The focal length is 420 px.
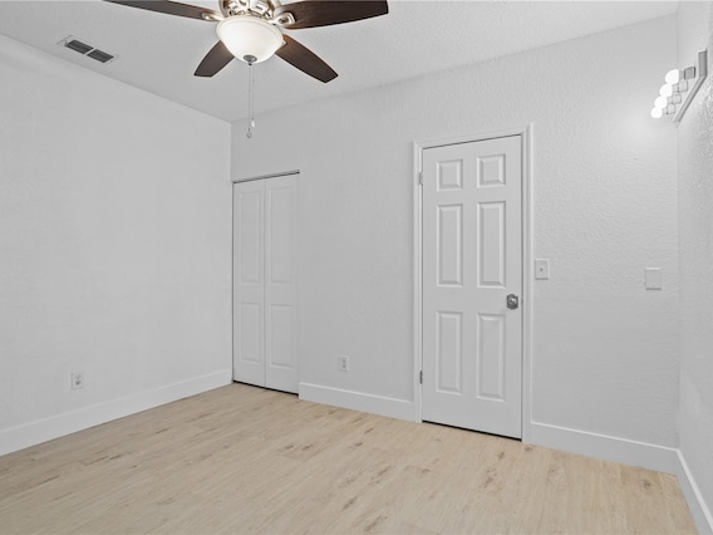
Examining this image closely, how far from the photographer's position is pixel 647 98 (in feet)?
7.84

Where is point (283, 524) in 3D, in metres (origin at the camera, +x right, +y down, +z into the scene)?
(-0.32, 1.14, 1.88)

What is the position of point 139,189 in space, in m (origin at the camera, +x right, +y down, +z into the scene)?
(-1.75, -0.63, 3.45)

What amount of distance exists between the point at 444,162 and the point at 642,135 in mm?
1184

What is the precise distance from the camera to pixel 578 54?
8.46 feet

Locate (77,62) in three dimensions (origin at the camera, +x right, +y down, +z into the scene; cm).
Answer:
(-195, -143, 299)

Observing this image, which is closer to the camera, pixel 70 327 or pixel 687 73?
pixel 687 73

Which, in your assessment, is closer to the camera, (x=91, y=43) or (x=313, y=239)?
(x=91, y=43)

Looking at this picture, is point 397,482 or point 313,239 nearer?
point 397,482

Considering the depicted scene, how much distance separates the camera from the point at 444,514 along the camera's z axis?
1.94 m

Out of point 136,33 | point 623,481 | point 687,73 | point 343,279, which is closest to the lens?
point 687,73

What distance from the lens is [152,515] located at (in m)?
1.96

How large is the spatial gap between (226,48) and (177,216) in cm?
198

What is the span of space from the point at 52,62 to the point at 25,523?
9.12 feet

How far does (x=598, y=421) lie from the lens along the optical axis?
2.49m

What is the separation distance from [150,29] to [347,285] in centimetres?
216

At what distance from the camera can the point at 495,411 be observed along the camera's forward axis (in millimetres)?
2820

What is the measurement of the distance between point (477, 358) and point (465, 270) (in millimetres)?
613

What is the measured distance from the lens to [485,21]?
242 centimetres

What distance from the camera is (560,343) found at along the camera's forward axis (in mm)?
2612

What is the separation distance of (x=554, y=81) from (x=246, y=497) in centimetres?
299

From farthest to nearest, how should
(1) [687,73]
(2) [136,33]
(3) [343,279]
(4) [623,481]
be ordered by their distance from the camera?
(3) [343,279] > (2) [136,33] > (4) [623,481] > (1) [687,73]

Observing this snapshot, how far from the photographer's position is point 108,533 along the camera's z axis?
1.84 metres
